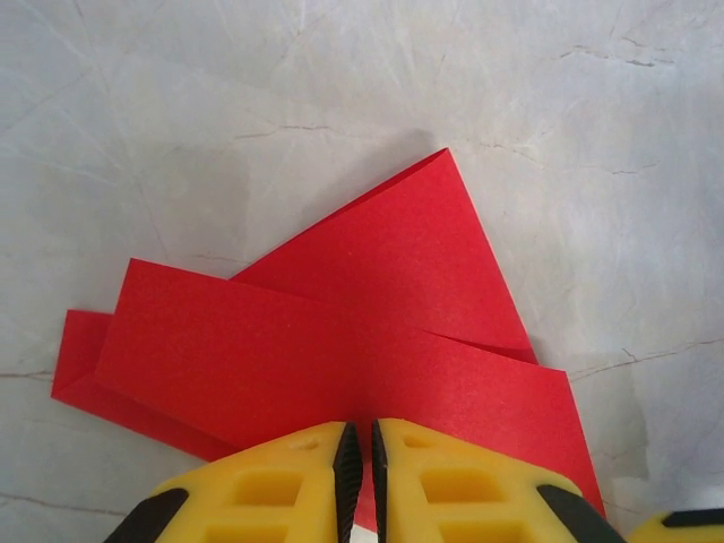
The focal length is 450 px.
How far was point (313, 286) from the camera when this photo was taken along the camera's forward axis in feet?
0.272

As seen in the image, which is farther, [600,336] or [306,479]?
[600,336]

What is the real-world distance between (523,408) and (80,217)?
98 millimetres

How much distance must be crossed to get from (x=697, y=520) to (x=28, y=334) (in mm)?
166

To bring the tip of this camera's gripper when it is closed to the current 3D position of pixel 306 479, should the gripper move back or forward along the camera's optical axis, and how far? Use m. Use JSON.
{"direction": "back", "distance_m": 0.027}

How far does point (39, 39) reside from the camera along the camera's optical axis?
6.4 cm

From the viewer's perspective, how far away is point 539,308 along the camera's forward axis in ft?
0.357

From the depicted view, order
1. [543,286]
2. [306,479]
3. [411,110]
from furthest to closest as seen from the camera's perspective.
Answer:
[543,286] > [411,110] > [306,479]

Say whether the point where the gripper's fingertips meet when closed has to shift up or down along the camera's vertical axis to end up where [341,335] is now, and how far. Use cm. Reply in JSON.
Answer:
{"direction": "up", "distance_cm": 2.3}

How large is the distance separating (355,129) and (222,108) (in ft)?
0.080

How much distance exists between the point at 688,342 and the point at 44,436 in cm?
16.6

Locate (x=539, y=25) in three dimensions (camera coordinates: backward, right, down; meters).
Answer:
(-0.098, 0.041, -0.055)

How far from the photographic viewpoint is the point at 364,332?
0.087 meters

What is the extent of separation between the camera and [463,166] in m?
0.095

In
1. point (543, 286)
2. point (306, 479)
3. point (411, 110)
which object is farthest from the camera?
point (543, 286)

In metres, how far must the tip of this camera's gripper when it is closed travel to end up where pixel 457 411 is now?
0.023

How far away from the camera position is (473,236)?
0.095m

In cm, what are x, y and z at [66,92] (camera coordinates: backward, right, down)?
(-6.6, -4.3, -2.7)

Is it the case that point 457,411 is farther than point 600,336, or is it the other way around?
point 600,336

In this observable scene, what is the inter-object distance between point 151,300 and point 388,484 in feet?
0.152

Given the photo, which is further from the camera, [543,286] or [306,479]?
[543,286]

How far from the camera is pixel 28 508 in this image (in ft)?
0.233

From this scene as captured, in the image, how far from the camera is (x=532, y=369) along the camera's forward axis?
0.103 m

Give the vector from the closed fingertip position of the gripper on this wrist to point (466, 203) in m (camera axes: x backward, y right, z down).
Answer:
(0.000, 0.022, -0.050)

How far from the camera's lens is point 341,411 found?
0.087 metres

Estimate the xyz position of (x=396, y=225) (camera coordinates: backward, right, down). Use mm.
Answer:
(-87, 8, -9)

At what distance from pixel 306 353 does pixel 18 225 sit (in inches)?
1.94
